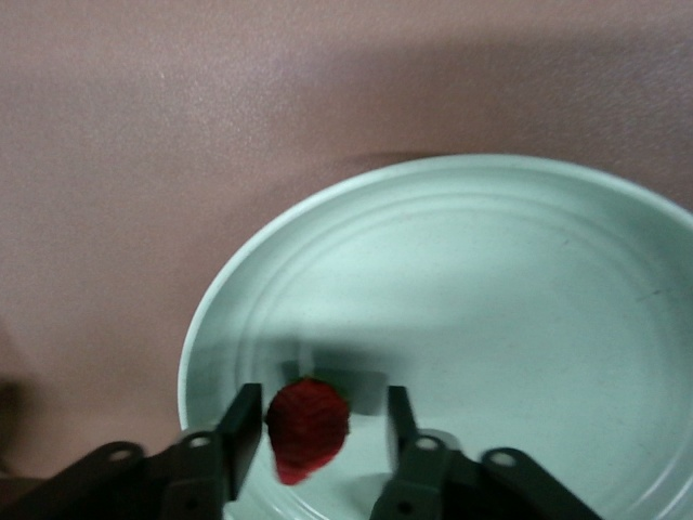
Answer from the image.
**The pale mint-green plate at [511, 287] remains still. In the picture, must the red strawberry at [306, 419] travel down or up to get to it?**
up

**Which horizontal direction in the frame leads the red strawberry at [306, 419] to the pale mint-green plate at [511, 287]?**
right

